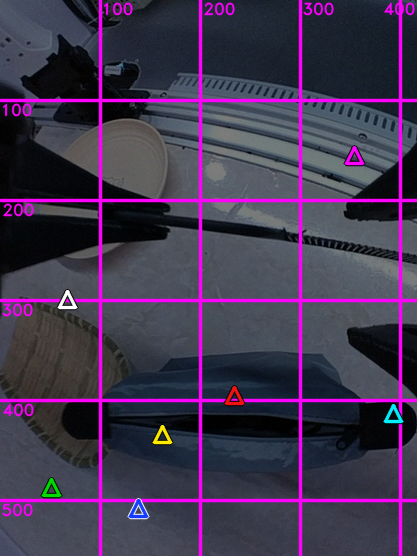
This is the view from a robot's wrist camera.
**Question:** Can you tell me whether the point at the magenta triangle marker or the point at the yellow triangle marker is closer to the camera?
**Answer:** the point at the yellow triangle marker

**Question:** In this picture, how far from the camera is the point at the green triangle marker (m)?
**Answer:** 0.318 meters

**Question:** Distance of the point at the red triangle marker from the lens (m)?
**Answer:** 0.195 meters

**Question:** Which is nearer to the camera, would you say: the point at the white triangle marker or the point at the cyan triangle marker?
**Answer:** the point at the cyan triangle marker

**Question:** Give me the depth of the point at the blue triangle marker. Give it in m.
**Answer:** 0.281 meters

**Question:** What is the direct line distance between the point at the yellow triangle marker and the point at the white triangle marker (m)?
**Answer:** 0.239 meters

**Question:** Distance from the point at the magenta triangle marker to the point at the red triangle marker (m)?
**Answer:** 0.274 meters

